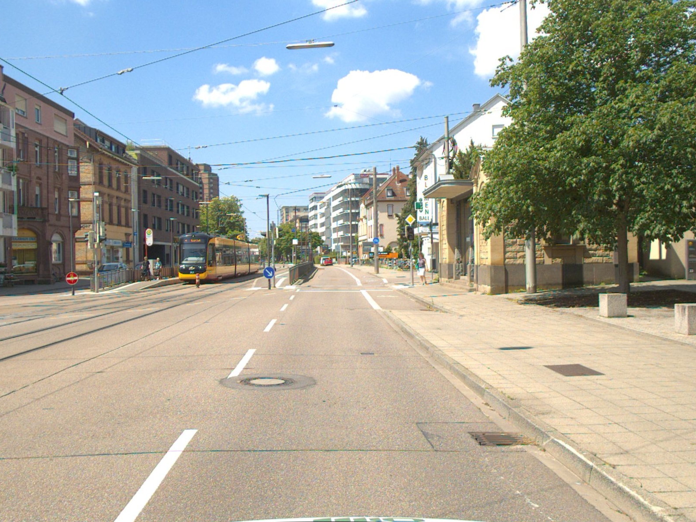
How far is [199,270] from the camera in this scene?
1659 inches

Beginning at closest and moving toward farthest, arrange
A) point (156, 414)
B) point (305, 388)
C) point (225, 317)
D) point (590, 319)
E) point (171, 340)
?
1. point (156, 414)
2. point (305, 388)
3. point (171, 340)
4. point (590, 319)
5. point (225, 317)

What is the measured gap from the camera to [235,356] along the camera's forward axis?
37.0 ft

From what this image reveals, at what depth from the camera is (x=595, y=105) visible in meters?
19.9

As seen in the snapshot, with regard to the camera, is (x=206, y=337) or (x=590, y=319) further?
(x=590, y=319)

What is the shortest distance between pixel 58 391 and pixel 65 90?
389 inches

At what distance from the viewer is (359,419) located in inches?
274

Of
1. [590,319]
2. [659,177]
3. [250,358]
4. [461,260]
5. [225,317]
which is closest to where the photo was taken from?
[250,358]

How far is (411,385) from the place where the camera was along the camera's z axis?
8.79 metres

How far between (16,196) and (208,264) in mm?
13674

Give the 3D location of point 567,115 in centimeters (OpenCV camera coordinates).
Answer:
(603, -381, 1948)

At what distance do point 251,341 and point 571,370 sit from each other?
6.46 meters

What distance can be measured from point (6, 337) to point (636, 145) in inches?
616

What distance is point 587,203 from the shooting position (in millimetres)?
18962

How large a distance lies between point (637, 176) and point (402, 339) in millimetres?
7978

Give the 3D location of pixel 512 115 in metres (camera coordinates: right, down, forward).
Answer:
(4.91, -4.16, 21.11)

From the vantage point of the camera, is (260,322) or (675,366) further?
(260,322)

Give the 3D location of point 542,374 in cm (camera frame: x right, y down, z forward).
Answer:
(242, 135, 883)

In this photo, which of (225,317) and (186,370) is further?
(225,317)

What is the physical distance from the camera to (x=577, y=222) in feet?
68.3

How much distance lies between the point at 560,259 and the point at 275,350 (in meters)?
17.0

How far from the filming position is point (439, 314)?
62.0ft

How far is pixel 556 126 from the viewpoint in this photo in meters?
19.6
